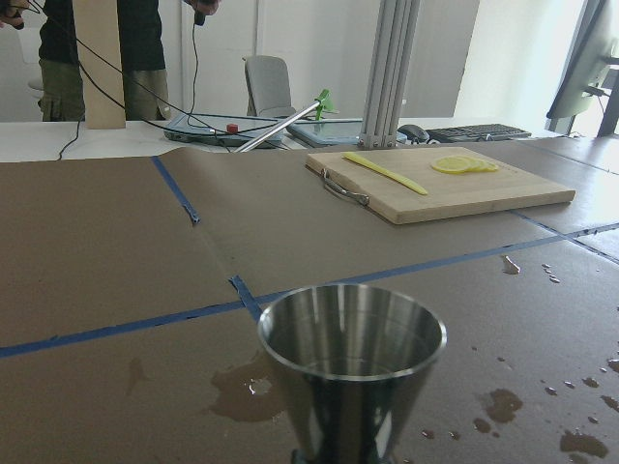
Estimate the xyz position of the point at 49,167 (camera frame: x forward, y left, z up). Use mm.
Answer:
(584, 338, 87)

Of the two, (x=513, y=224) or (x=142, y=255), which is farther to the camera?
(x=513, y=224)

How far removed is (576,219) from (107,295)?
1.876 feet

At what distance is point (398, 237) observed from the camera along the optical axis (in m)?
0.492

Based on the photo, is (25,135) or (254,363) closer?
(254,363)

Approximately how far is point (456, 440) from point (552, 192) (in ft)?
1.622

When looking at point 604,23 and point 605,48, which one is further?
point 605,48

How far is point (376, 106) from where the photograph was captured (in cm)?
77.5

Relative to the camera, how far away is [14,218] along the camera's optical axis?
44.6 cm

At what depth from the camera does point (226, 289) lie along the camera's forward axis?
36.9 centimetres

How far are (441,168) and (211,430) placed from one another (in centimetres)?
54.0

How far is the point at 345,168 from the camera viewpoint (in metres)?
0.643

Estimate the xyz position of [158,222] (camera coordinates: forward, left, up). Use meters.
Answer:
(0.468, 0.158, 0.012)

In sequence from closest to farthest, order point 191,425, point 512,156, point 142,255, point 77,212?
point 191,425
point 142,255
point 77,212
point 512,156

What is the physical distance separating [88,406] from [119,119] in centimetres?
107.1

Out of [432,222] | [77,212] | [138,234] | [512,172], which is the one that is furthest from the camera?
[512,172]

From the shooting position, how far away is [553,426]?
269mm

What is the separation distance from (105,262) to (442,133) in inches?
49.36

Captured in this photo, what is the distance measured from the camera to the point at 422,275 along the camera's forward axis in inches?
16.52

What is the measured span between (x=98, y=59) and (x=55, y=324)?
3.239 ft

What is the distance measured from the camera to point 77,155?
963mm

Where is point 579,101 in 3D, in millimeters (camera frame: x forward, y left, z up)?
(1271, -765, 376)

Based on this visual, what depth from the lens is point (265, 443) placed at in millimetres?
240
